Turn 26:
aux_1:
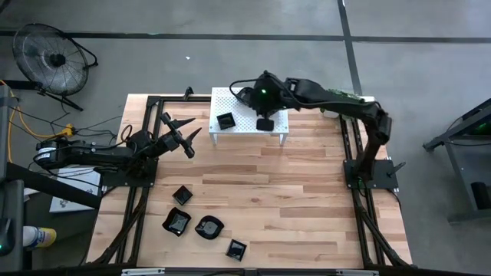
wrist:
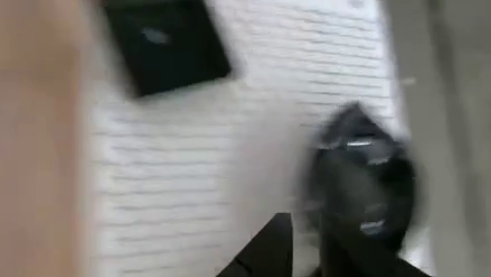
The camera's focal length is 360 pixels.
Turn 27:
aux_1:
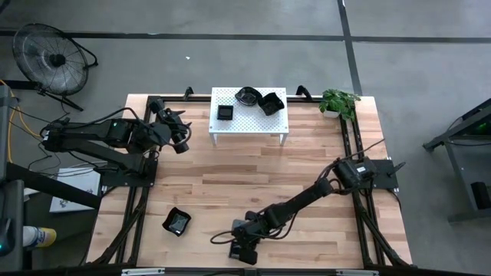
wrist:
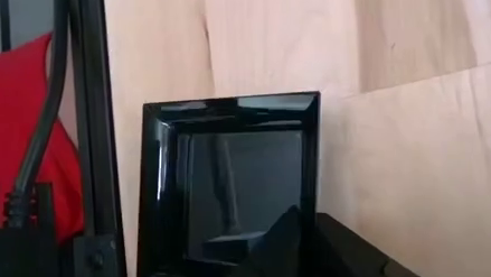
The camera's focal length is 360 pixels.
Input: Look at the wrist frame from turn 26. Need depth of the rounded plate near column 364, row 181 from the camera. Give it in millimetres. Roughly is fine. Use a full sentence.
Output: The camera sees the rounded plate near column 364, row 181 at a depth of 207 mm.
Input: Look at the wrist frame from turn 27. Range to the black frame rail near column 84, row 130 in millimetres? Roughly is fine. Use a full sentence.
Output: The camera's distance to the black frame rail near column 84, row 130 comes out to 161 mm.
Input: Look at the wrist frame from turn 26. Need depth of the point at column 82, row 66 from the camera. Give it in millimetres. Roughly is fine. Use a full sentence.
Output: Seen from the camera, the point at column 82, row 66 lies at a depth of 340 mm.
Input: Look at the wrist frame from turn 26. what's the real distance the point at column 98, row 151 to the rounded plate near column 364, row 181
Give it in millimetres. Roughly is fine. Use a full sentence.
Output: The straight-line distance between the point at column 98, row 151 and the rounded plate near column 364, row 181 is 147 mm.
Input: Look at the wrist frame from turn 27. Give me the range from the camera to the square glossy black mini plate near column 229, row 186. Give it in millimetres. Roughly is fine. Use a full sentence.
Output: The square glossy black mini plate near column 229, row 186 has a depth from the camera of 117 mm.
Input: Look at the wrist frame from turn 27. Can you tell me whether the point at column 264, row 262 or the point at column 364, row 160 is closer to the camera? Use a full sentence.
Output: Checking the point at column 264, row 262 against the point at column 364, row 160, the one with less depth is the point at column 264, row 262.
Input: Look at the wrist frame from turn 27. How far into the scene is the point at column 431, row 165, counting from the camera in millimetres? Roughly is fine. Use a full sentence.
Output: Relative to the camera, the point at column 431, row 165 sits at a depth of 95 mm.
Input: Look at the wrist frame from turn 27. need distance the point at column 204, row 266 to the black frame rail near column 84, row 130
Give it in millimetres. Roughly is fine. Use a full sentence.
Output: In the real scene, the point at column 204, row 266 and the black frame rail near column 84, row 130 are separated by 85 mm, point to point.
